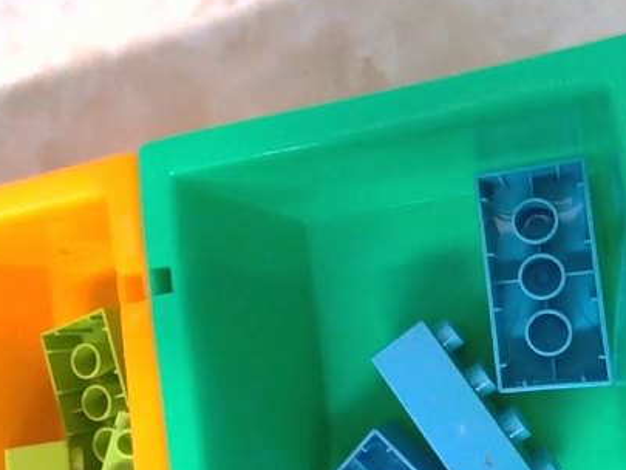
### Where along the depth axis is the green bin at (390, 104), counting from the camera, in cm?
approximately 13.5 cm

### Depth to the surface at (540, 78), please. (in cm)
approximately 12.2 cm

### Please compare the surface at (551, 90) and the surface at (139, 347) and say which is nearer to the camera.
the surface at (551, 90)

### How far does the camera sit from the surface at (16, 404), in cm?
approximately 24.3 cm

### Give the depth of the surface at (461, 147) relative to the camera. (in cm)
approximately 14.9 cm

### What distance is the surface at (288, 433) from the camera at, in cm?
approximately 18.3 cm

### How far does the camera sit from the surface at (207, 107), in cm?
approximately 24.8 cm

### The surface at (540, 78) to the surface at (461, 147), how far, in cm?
approximately 3.0 cm

